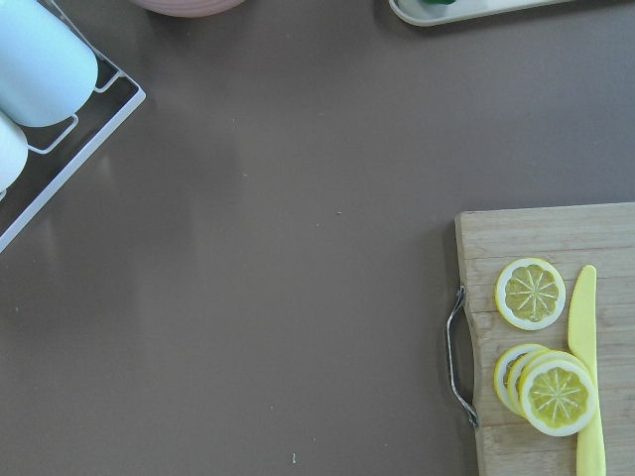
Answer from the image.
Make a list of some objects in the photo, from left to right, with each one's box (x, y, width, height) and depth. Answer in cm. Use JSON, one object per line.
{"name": "light blue cup", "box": [0, 0, 98, 127], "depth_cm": 30.3}
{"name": "white dish rack", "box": [0, 0, 146, 252], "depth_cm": 40.5}
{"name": "light blue cup", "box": [0, 112, 29, 80], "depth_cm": 32.1}
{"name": "wooden cutting board", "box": [455, 203, 180, 273], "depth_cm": 39.0}
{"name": "lemon slice", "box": [494, 343, 53, 70], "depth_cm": 37.0}
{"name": "lemon slice", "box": [495, 258, 71, 72], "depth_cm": 37.8}
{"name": "lemon slice", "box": [506, 347, 43, 69], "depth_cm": 36.6}
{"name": "lemon slice", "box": [520, 359, 77, 77], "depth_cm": 35.6}
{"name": "yellow knife", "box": [568, 265, 38, 211], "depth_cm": 35.6}

